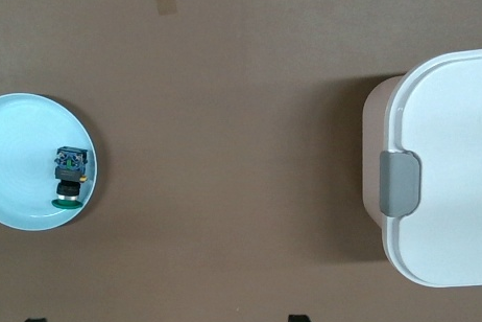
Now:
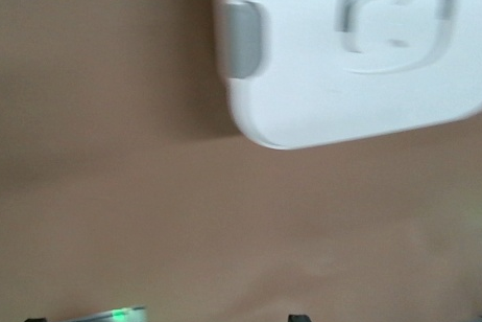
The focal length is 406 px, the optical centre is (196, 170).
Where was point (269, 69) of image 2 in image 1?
[422, 209]
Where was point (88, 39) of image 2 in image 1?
[241, 165]
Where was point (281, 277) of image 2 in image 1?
out of view
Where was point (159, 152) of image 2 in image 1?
[293, 270]
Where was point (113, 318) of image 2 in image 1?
out of view
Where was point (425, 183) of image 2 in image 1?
out of view
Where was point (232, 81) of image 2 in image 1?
[383, 217]
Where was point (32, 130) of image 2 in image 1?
[182, 240]
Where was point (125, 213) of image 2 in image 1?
out of view
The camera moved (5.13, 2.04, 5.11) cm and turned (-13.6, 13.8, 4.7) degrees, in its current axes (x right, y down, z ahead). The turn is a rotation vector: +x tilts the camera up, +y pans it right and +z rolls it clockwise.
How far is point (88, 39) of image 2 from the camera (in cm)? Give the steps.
In image 1: (241, 165)
Lens distortion: small
Corrected for the turn = (241, 165) rotated by (13.6, -13.8, -4.7) degrees = (138, 66)
Shift in x = 138 − 88 = 50 px
Pixels from centre = 138 − 196 = -58 px
Depth = (focal length × move right − pixels from centre × move ahead) ÷ shift = (406 × 5.13 − (-58) × 5.11) ÷ 50 = (2082.78 − (-296.38)) ÷ 50 = 2379.16 ÷ 50 = 47.6 cm
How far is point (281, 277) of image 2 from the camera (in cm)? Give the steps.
In image 1: out of view, so can't triangulate
Estimated depth ≈ 72.1 cm
